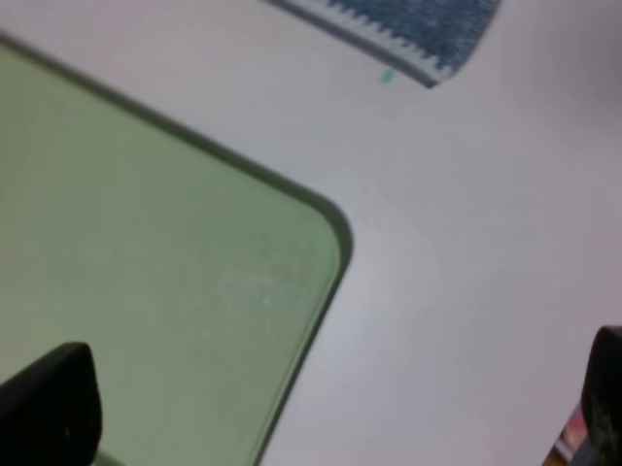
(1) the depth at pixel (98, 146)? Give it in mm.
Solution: 420 millimeters
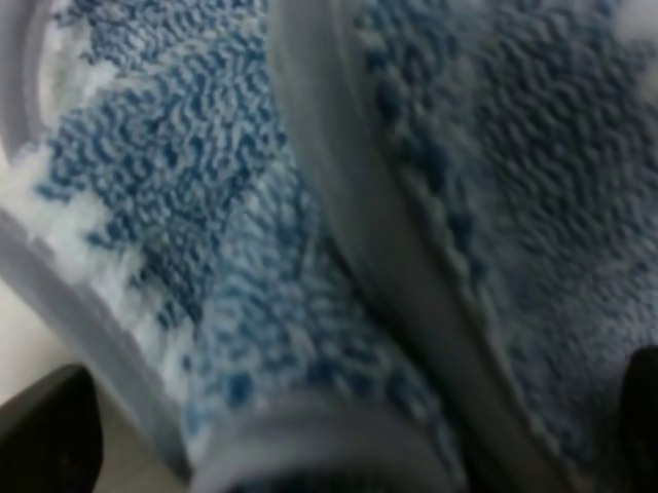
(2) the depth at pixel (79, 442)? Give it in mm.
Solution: 98 millimeters
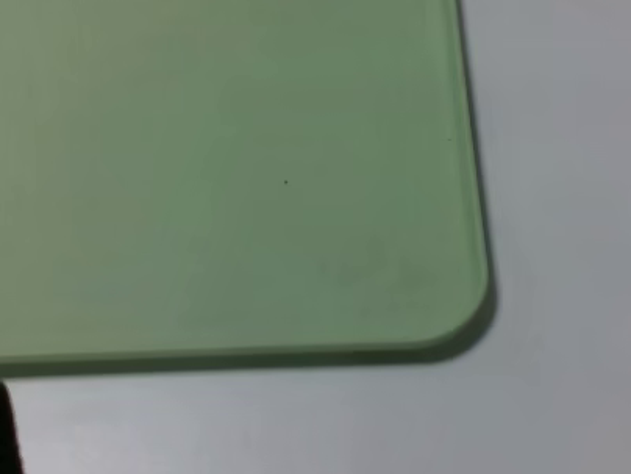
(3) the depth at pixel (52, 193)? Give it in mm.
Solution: 431 millimeters
